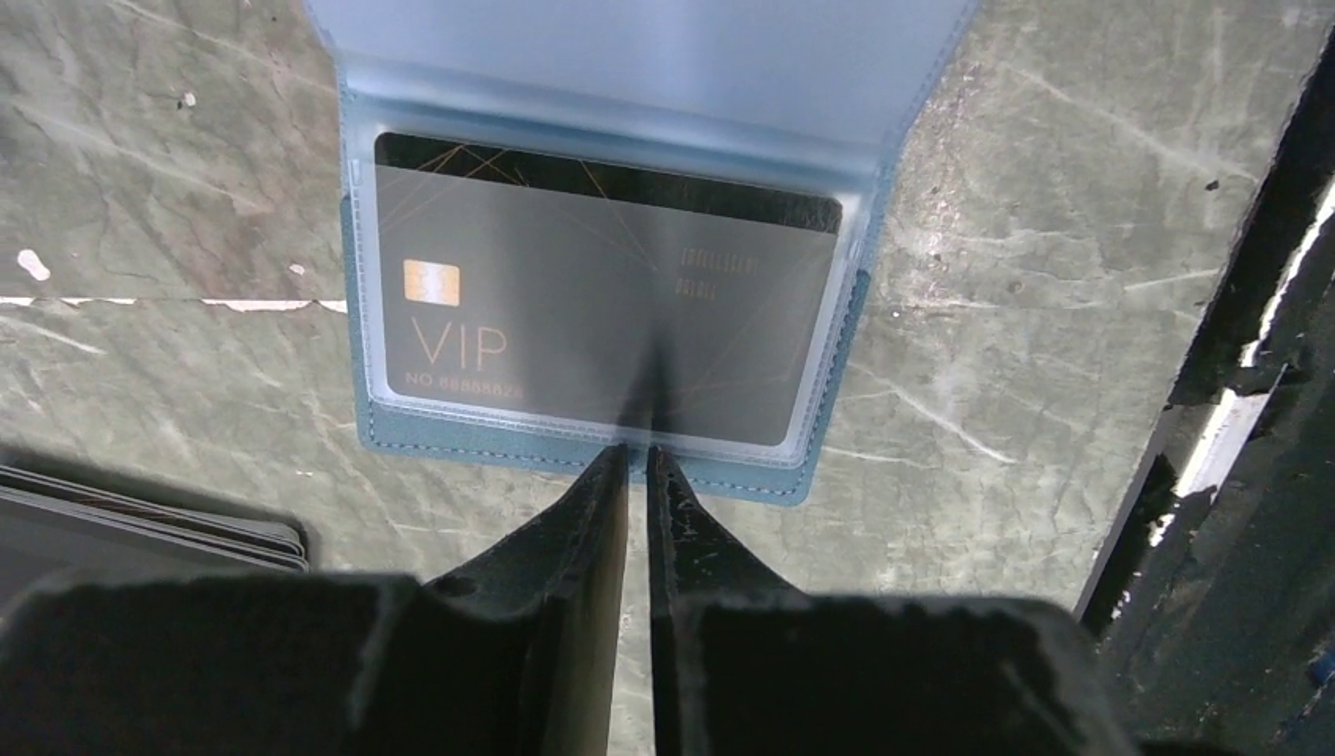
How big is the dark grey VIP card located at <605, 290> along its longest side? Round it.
Around 8 cm.
